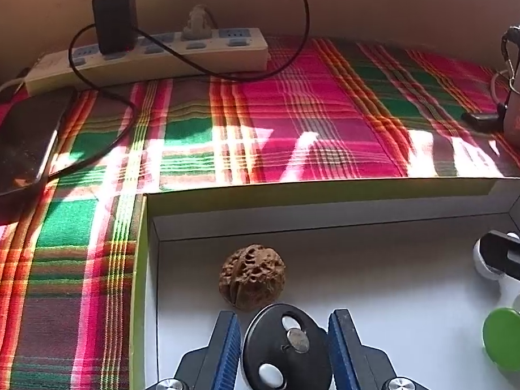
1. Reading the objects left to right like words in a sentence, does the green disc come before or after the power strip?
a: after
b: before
a
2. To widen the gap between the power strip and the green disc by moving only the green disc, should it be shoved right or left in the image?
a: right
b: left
a
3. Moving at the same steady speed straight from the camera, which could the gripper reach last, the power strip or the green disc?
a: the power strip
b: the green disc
a
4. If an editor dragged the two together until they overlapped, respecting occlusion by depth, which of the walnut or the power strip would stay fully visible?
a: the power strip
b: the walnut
b
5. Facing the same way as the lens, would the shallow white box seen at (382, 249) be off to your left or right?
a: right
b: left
a
